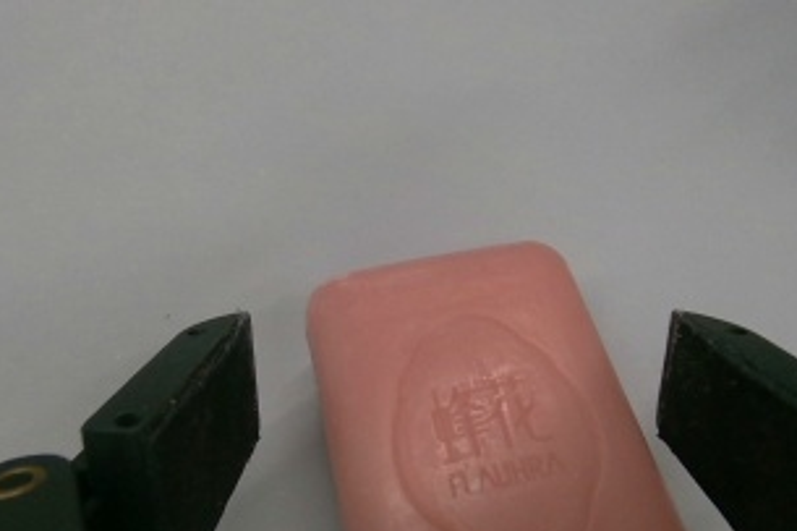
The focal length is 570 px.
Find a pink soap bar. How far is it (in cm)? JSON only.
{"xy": [513, 527], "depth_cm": 8.3}
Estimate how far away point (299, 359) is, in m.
0.13
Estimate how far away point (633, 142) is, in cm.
16.1
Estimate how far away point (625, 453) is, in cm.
8.9
